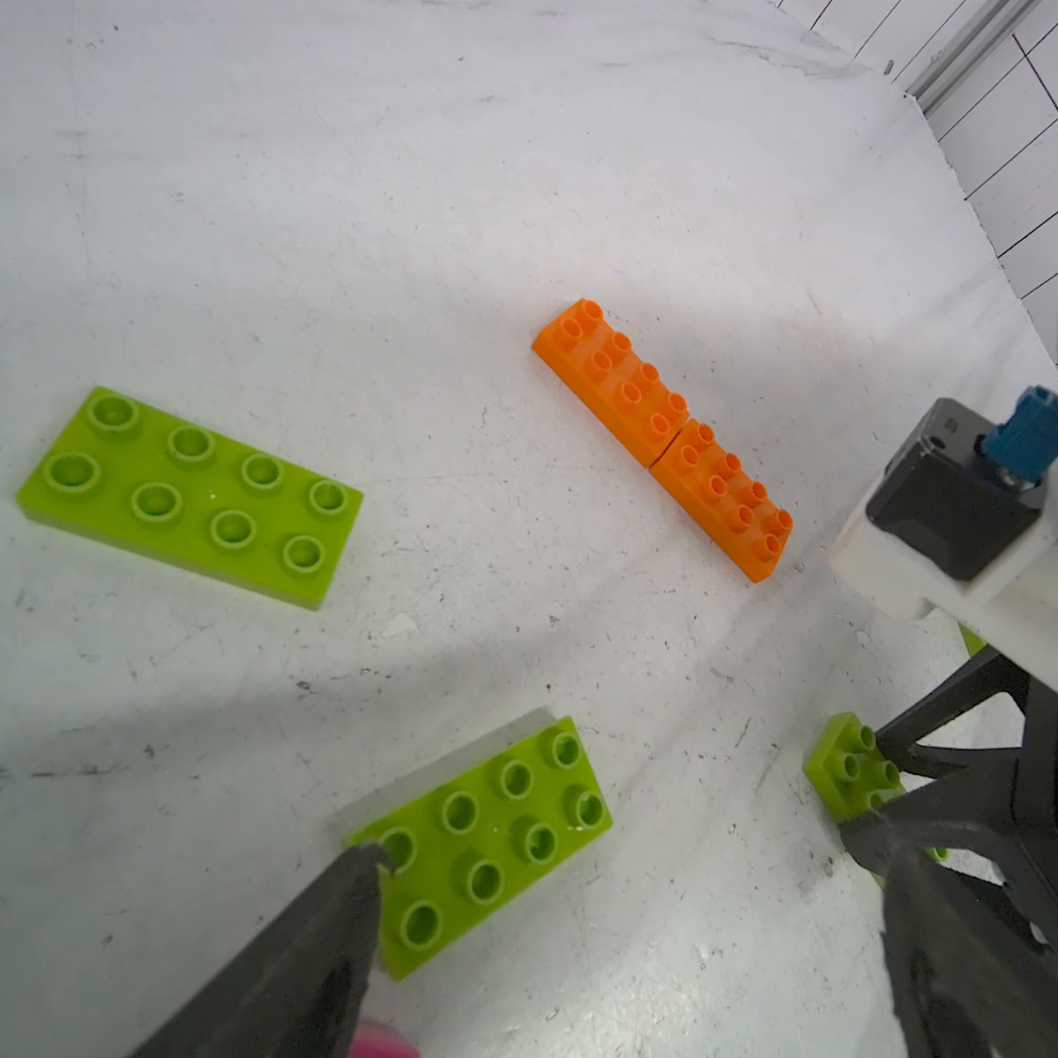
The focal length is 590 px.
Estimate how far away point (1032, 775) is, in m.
0.154
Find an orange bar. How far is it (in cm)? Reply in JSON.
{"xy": [582, 346], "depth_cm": 23.1}
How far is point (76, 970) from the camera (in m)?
0.111
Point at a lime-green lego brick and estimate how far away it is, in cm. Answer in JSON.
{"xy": [141, 482], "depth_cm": 13.6}
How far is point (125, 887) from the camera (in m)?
0.118
